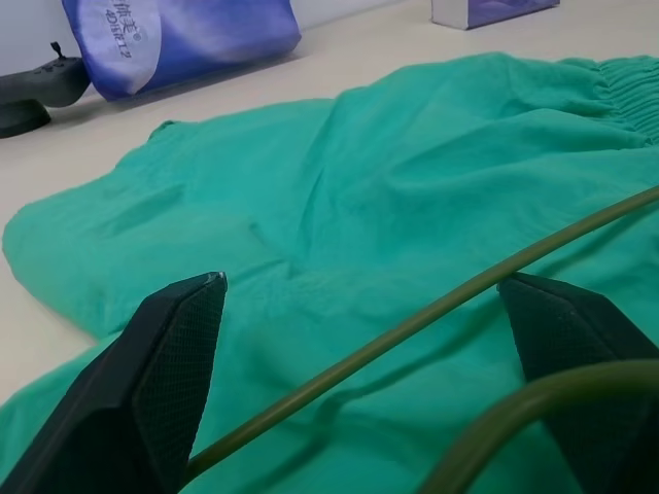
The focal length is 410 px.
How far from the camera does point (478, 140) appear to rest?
17.0 centimetres

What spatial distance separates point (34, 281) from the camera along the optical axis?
179 millimetres

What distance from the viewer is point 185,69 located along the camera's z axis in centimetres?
45.5

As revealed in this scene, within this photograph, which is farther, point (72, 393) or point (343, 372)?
point (343, 372)

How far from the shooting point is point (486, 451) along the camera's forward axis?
0.06m

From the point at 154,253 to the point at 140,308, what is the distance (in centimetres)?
10.4

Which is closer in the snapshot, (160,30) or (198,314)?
(198,314)

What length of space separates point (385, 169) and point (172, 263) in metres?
0.10

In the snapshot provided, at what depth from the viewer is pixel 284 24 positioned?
18.54 inches

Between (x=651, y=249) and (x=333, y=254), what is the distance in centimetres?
9.9

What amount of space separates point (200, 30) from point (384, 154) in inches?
14.52

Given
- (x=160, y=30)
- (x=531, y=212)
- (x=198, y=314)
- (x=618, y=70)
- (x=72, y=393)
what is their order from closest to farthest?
(x=72, y=393) → (x=198, y=314) → (x=531, y=212) → (x=618, y=70) → (x=160, y=30)

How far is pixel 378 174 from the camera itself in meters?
0.17

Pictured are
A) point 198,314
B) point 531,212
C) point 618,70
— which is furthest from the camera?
point 618,70

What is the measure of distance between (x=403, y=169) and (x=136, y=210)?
135mm

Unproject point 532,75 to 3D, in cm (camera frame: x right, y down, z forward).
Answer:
(10.5, -8.9, 20.6)

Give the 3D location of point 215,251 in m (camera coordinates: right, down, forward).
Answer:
(-0.047, 0.001, 0.168)

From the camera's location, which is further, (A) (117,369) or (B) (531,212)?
(B) (531,212)

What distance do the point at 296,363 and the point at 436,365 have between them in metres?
0.04

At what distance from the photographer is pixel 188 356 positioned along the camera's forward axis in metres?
0.08

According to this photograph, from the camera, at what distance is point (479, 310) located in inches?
4.03

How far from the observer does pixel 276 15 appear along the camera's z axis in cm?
46.7

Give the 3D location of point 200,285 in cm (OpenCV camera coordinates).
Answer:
(-2.9, 0.8, 9.0)
